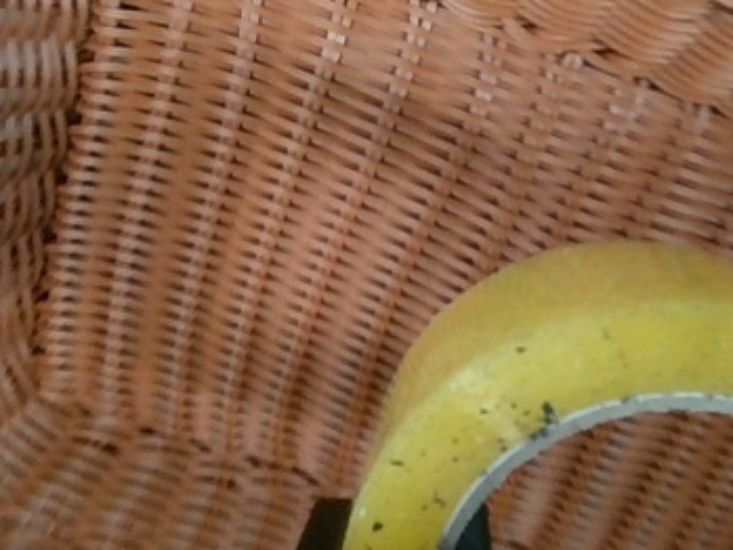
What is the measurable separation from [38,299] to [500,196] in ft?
0.53

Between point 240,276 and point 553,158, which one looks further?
point 240,276

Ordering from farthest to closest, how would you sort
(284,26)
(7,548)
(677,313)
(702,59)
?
(7,548)
(284,26)
(702,59)
(677,313)

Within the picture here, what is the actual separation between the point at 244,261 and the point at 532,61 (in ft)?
0.37

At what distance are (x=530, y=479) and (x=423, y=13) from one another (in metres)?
0.17

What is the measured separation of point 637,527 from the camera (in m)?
0.29

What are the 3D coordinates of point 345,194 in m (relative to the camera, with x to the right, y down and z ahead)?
(-0.006, -0.026, 0.262)

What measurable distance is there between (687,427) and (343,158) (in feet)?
0.49

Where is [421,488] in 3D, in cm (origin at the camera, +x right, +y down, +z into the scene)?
(0.9, 3.4, 12.8)

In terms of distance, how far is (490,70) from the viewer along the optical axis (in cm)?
24.2

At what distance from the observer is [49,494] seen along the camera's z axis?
0.28m

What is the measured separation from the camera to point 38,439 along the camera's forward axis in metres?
0.29

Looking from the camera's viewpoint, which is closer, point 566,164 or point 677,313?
point 677,313

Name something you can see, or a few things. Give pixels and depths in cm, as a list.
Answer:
- tape (675, 328): 11.6 cm

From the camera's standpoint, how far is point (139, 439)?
30.0 cm

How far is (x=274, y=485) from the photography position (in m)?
0.30

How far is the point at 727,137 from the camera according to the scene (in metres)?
0.24

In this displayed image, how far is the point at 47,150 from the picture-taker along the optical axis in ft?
0.85
